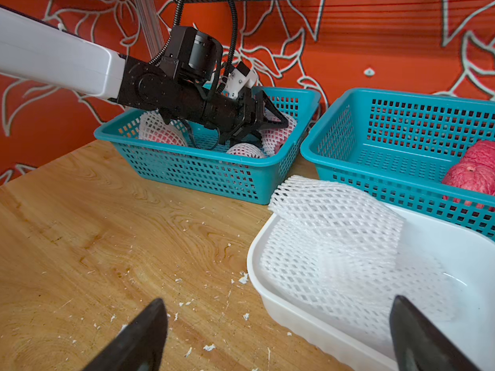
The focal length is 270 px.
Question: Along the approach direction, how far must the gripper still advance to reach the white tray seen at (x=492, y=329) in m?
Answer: 0.098

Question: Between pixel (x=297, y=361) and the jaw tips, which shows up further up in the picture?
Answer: The jaw tips

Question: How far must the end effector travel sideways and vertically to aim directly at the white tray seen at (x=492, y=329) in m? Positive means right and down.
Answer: [+0.201, +0.160]

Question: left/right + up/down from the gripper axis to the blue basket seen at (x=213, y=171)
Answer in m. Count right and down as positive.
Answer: [-0.106, +0.110]

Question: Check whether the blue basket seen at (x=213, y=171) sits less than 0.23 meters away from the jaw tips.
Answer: No

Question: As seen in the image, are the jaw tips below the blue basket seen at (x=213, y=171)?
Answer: Yes

